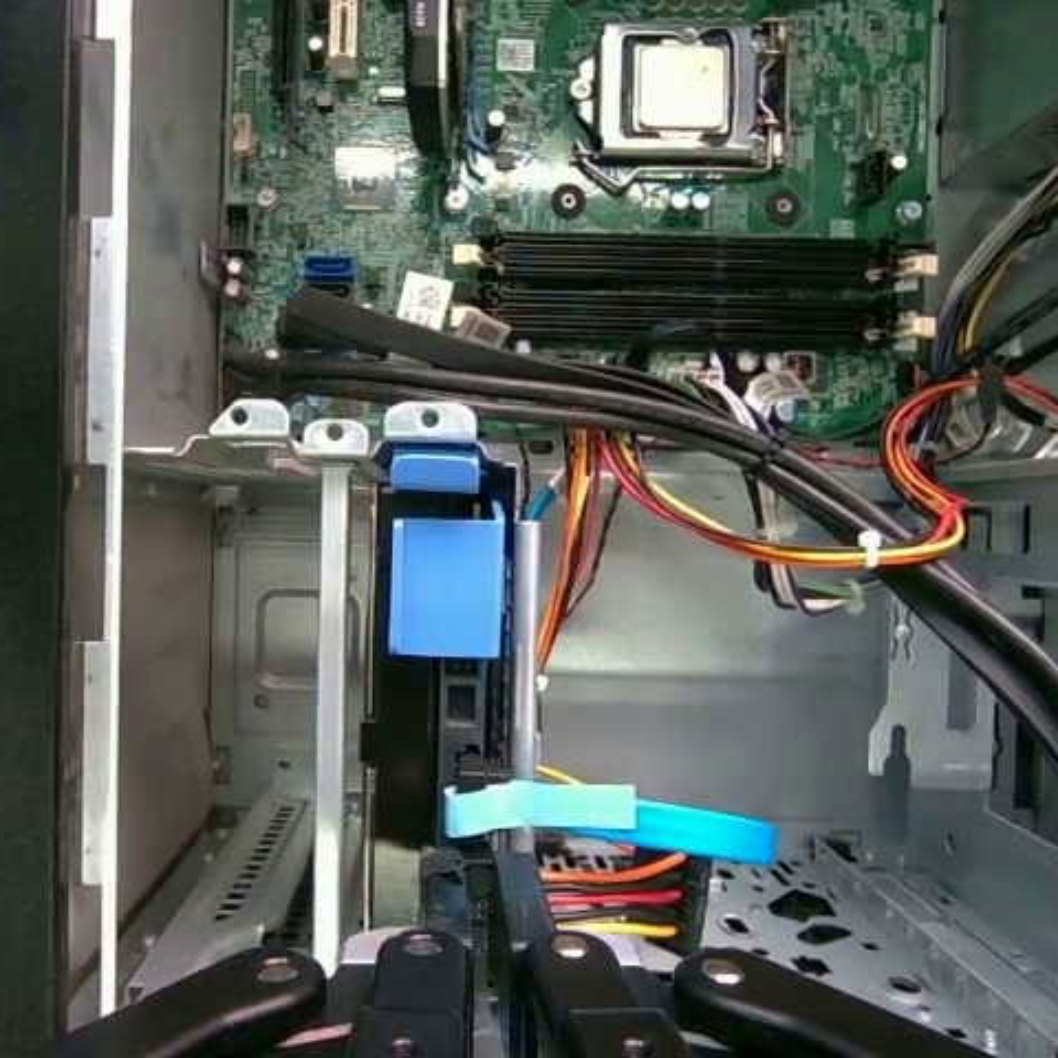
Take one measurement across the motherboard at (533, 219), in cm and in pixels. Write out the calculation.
Actual size ≈ 24.3 cm
Opposite edges: (225, 219), (926, 219)
Apparent size = 926 − 225 = 701 px
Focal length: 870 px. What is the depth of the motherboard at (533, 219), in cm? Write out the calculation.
Distance from the camera = focal length × actual size / apparent size = 870 × 24.3 / 701 = 30.2 cm
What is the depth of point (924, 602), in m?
0.224
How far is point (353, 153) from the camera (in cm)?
30.4
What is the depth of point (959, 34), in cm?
30.1
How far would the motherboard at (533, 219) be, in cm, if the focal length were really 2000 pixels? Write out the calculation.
Distance from the camera = focal length × actual size / apparent size = 2000 × 24.3 / 701 = 69.3 cm
